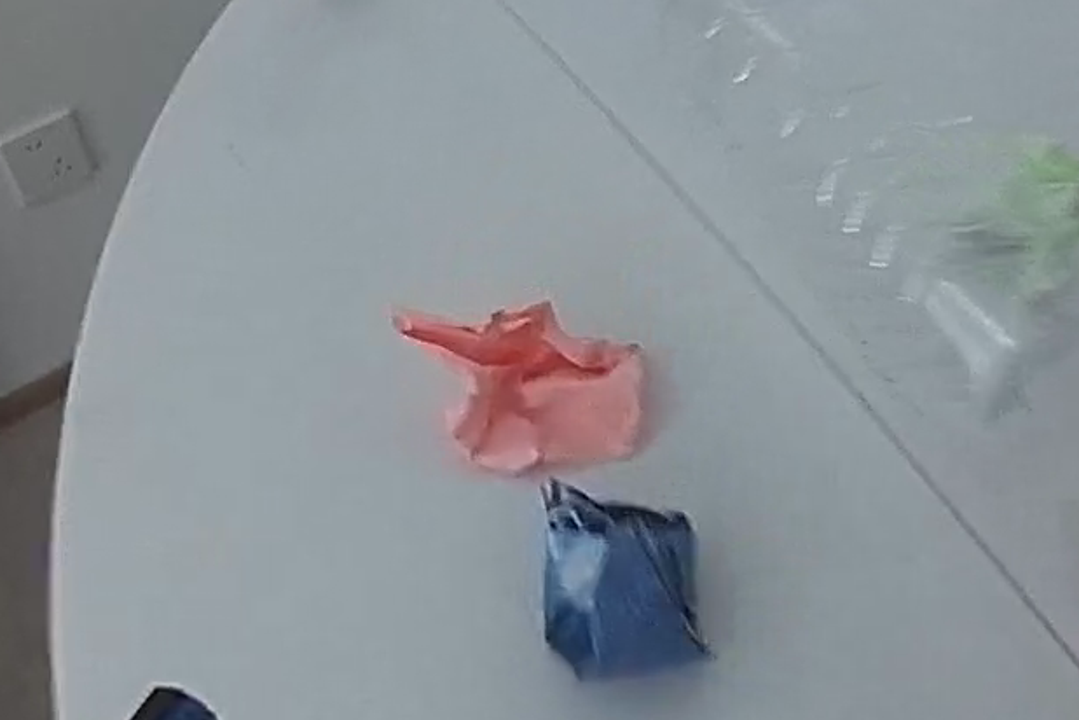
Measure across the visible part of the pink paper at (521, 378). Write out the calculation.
Actual size ~ 4.1 cm
Endpoints: (517, 309), (527, 471)
Apparent size = sqrt((527 - 517)**2 + (471 - 309)**2) = 162 px
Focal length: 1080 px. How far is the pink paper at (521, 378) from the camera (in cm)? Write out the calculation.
Depth = focal length * actual size / apparent size = 1080 * 4.1 / 162 = 27.3 cm
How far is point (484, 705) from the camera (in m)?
0.24
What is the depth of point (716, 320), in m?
0.31
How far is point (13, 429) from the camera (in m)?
1.14
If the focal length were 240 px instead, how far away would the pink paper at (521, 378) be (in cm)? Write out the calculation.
Depth = focal length * actual size / apparent size = 240 * 4.1 / 162 = 6.1 cm
